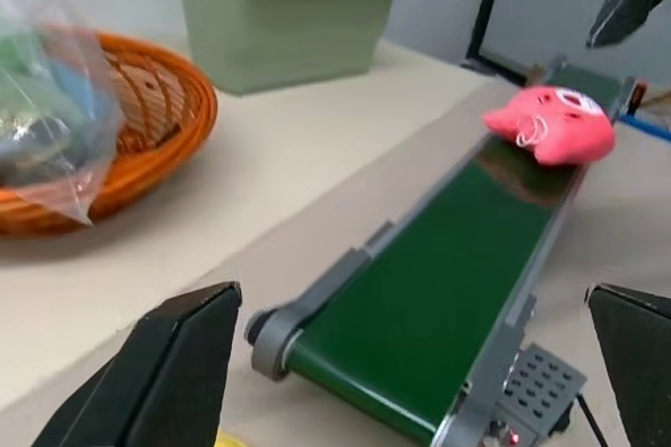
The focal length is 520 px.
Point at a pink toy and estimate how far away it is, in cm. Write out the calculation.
Location: (546, 120)
Edge pixels: (514, 96), (603, 156)
Span in pixels = sqrt((603 - 514)^2 + (156 - 96)^2) = 107 px
Physical span: about 8.1 cm
Distance from the camera = focal length * physical span / span in pixels = 520 * 8.1 / 107 = 39.4 cm
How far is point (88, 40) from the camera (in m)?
0.34
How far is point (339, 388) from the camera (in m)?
0.22
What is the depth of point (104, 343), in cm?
30.3
